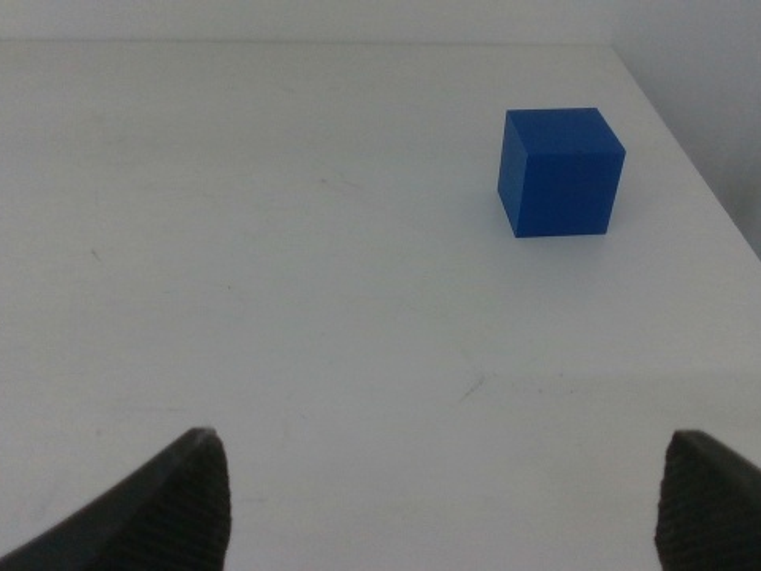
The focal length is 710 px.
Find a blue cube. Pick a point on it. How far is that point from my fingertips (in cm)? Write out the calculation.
Where the fingertips would meet: pixel (444, 482), depth ~ 11.9 cm
Blue cube: pixel (563, 153), depth ~ 35.2 cm
Forward = object depth - fingertip depth = 35.2 - 11.9 = 23.3 cm
Right of the fingertips ~ 7.3 cm
Down from the fingertips ~ -9.9 cm
Total distance = sqrt(forward**2 + right**2 + down**2) = sqrt(23.3**2 + 7.3**2 + (-9.9)**2) = 26.3 cm
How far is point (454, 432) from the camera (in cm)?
28.2
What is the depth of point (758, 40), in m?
0.605
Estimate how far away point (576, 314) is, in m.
0.339
